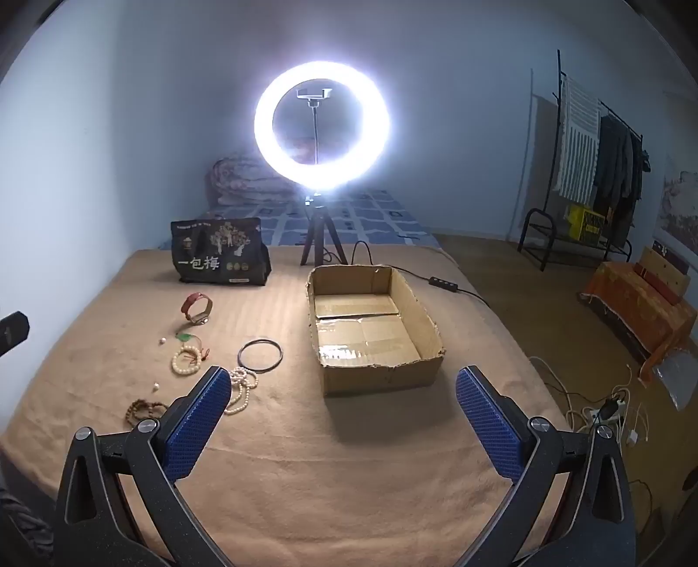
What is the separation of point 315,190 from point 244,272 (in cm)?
23.4

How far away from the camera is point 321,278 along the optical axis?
0.526 meters

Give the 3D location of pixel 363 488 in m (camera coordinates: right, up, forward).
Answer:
(0.021, -0.214, 0.231)

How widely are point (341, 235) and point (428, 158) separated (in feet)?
3.940

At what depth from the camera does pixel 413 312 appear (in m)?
0.443

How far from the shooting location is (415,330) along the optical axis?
429mm

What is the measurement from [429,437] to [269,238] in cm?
75.4

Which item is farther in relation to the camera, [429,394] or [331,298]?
[331,298]

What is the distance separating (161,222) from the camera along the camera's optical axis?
2.685ft

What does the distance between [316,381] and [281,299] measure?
0.222 meters

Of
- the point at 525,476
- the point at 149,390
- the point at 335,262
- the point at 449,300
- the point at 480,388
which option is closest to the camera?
the point at 525,476

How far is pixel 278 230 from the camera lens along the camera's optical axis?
2.992 ft

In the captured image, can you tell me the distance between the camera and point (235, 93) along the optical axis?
1.240 meters

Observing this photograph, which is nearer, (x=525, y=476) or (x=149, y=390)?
(x=525, y=476)

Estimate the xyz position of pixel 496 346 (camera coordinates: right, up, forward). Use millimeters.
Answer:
(280, -104, 430)

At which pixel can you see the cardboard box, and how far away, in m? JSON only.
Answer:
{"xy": [429, 325], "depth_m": 0.387}

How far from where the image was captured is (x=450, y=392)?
13.59 inches

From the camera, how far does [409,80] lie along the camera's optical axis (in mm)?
1330
